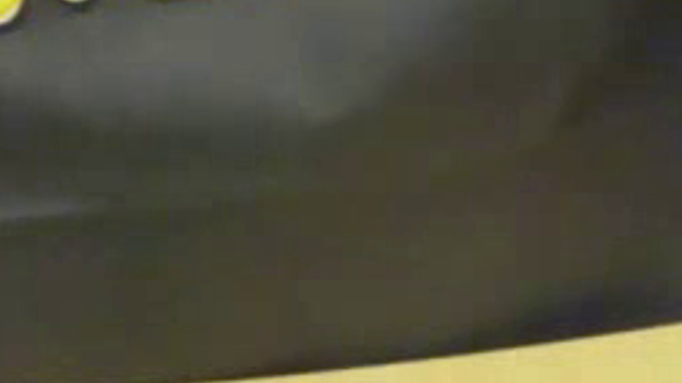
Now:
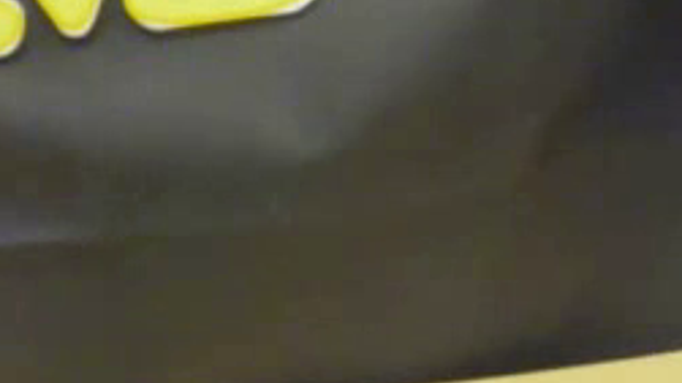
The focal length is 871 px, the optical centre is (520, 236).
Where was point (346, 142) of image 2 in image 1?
[363, 105]
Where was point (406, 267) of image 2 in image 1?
[428, 234]
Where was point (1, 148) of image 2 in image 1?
[2, 119]
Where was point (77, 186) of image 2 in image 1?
[83, 156]
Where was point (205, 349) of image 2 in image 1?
[221, 321]
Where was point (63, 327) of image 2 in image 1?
[74, 302]
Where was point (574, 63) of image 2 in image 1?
[602, 20]
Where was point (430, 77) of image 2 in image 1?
[451, 35]
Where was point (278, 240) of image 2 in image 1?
[294, 208]
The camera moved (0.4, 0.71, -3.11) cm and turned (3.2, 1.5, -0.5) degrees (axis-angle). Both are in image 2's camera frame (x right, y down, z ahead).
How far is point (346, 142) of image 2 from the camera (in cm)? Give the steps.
In image 1: (363, 105)
Lens distortion: too large to triangulate
Depth ~ 68.4 cm
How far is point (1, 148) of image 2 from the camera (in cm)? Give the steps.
In image 1: (2, 119)
Lens distortion: too large to triangulate
Depth ~ 62.9 cm
